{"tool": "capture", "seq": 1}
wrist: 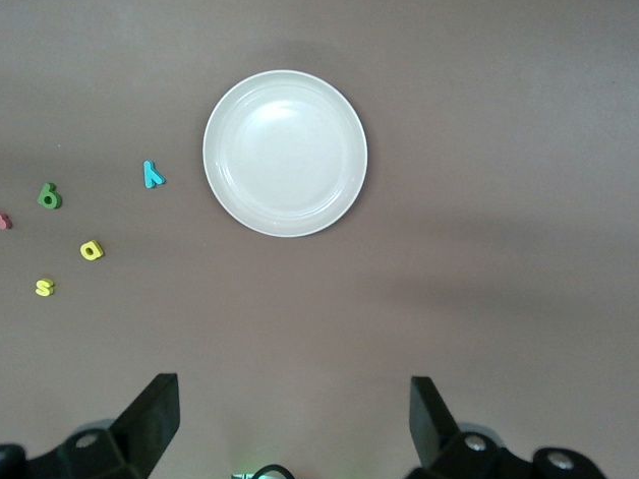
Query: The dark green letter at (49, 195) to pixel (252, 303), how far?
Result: 0.307 m.
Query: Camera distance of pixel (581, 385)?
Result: 0.572 m.
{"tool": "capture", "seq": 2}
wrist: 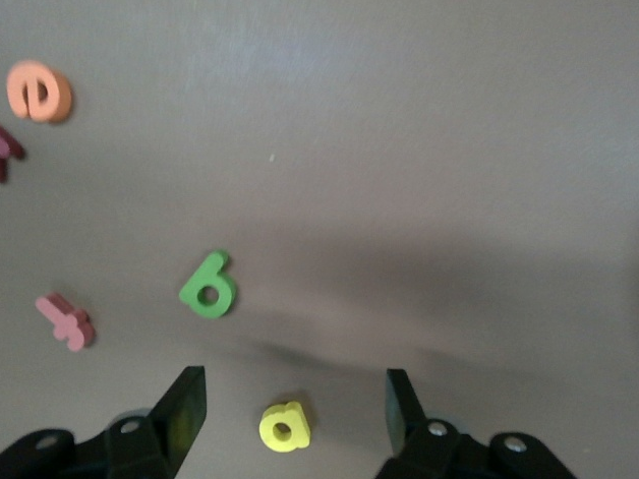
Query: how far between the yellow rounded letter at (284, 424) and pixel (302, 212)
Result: 0.118 m.
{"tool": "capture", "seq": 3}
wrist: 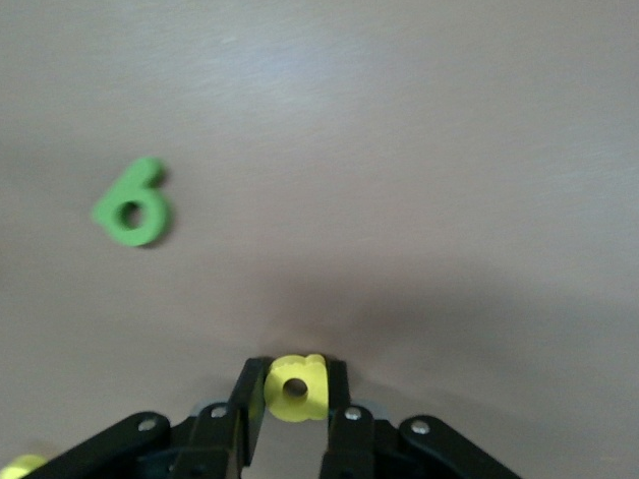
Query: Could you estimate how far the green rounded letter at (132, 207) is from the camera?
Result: 0.157 m.
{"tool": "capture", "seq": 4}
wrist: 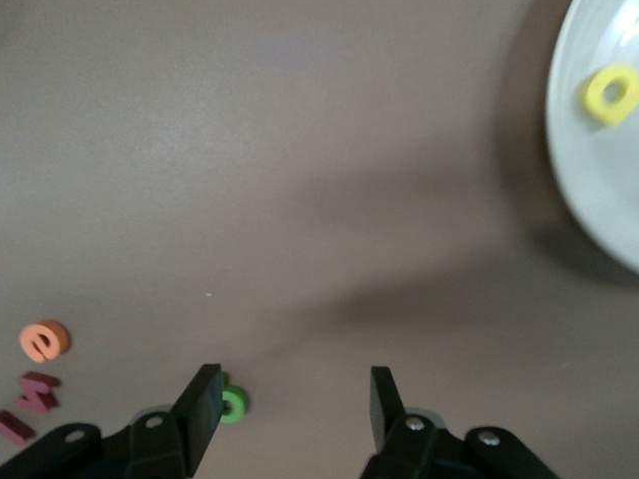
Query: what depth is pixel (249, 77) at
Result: 0.213 m.
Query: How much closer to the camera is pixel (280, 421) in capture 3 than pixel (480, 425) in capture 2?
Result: 0.040 m.
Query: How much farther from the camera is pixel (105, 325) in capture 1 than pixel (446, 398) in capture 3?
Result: 0.431 m.
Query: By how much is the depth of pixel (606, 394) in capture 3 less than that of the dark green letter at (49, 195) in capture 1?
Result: 0.370 m.
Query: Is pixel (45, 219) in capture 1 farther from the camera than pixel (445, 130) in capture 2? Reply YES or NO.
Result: YES.
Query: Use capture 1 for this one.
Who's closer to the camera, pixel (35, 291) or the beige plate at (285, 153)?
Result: The beige plate at (285, 153).
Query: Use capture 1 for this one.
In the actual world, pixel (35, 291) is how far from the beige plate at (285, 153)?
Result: 0.427 m.
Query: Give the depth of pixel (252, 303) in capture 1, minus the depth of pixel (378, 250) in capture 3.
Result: 0.410 m.
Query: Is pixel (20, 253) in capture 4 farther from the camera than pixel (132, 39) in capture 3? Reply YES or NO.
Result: YES.
